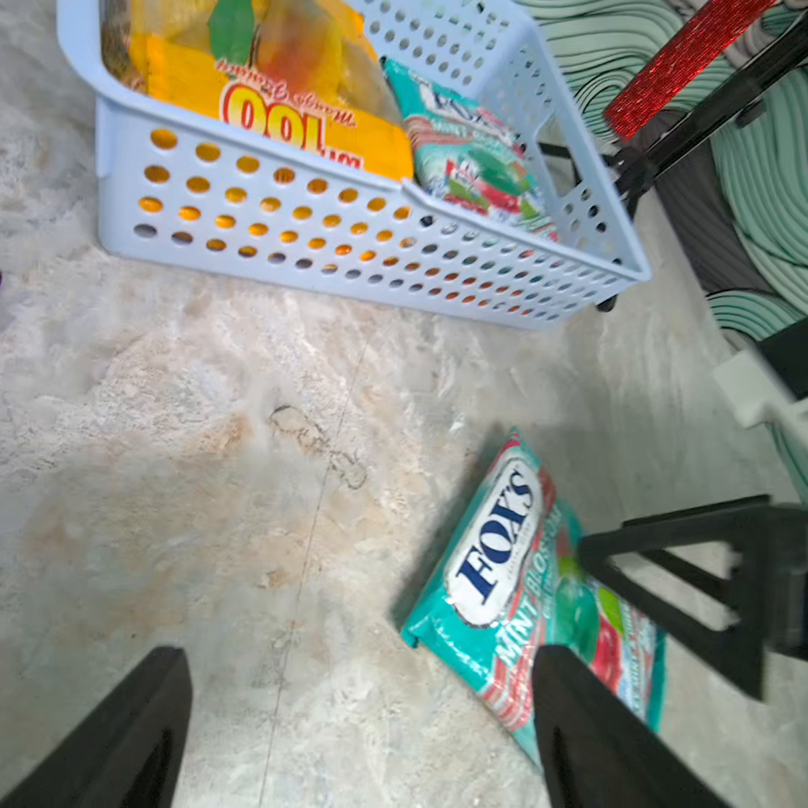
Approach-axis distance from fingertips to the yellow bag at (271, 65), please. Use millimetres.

around 197 millimetres

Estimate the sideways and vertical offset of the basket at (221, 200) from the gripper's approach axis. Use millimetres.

left by 56 millimetres / up by 76 millimetres

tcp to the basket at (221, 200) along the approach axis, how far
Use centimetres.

around 13.7 centimetres

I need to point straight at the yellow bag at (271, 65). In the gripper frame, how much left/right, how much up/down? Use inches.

left by 1.7 inches / up by 5.0 inches

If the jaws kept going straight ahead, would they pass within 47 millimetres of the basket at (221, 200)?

no

